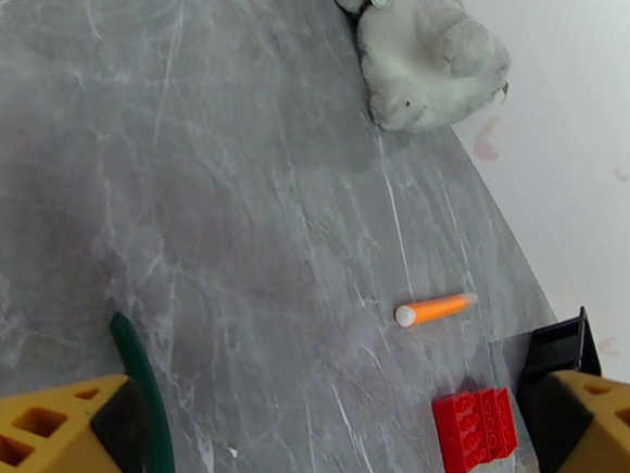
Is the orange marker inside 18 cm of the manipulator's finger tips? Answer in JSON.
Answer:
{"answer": false}
